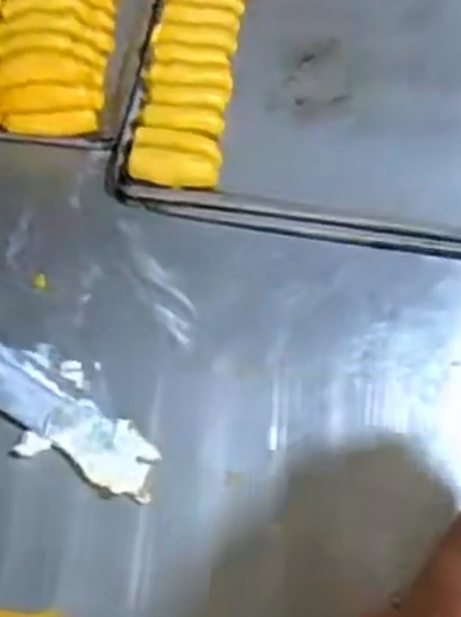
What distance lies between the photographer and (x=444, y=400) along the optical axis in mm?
594

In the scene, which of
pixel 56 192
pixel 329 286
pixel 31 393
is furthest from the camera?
pixel 56 192

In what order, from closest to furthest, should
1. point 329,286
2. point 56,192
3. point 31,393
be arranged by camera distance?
point 31,393 < point 329,286 < point 56,192

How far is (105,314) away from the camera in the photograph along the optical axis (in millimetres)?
598

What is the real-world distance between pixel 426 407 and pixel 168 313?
0.590 feet

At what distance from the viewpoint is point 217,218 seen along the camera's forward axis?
0.644 metres

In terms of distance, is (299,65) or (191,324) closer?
(191,324)

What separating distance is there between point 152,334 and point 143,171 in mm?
127

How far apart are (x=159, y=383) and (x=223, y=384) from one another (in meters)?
0.042

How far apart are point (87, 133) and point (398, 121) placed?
24.3 cm

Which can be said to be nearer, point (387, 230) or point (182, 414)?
point (182, 414)

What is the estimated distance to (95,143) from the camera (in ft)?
2.214

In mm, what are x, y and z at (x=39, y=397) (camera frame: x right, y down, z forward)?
(-120, 56, 562)

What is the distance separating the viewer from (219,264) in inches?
24.66

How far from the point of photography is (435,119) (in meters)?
0.700

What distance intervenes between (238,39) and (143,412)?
1.064 feet

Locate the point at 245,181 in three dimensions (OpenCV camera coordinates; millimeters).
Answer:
(11, -92, 652)

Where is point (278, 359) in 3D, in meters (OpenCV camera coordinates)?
(0.031, 0.034, 0.597)

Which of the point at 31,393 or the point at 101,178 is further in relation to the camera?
the point at 101,178

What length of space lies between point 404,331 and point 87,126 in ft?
0.926

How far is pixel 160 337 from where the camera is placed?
597mm

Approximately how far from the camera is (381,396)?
1.944 feet

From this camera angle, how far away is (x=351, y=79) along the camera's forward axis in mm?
722
